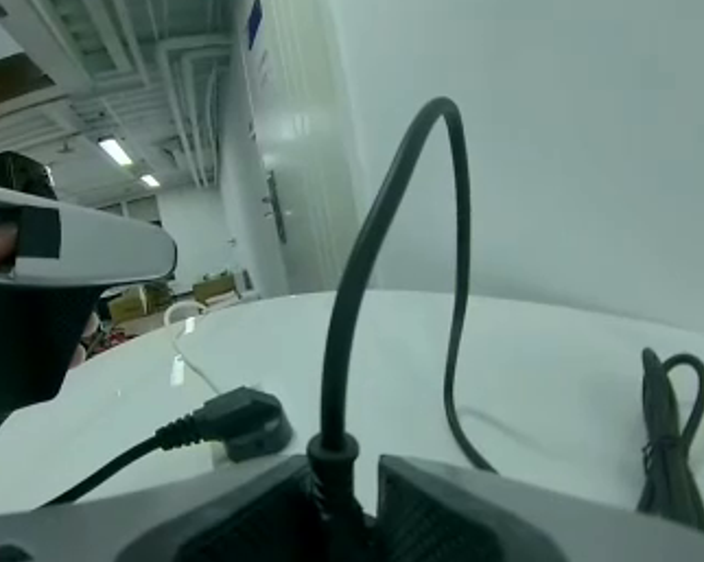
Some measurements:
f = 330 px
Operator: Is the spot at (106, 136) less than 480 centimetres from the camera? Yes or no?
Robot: yes
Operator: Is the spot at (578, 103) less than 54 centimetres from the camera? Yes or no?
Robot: yes
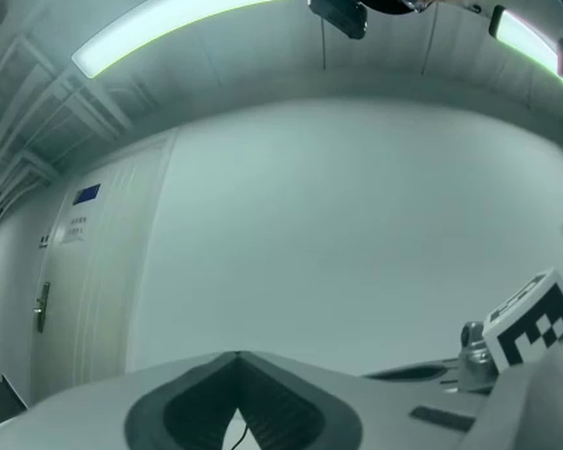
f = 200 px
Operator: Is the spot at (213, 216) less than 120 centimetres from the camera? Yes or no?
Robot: yes
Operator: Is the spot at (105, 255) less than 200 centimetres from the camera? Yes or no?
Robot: yes
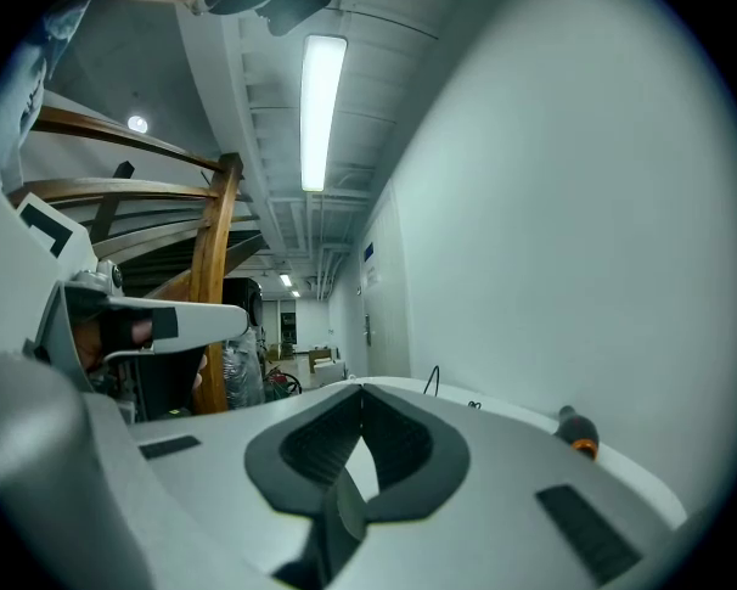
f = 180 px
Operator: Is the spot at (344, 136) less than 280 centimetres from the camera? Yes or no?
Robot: yes
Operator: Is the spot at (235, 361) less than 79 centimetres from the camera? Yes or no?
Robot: no
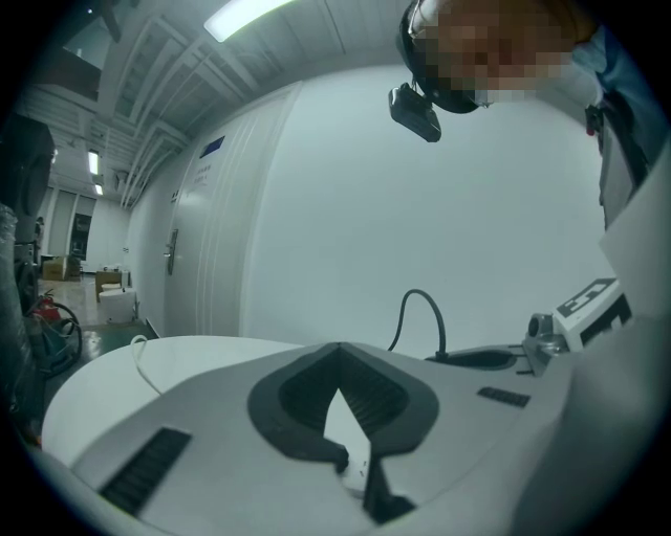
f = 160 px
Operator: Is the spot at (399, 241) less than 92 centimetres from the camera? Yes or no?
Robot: yes
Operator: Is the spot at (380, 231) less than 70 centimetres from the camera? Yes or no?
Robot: yes
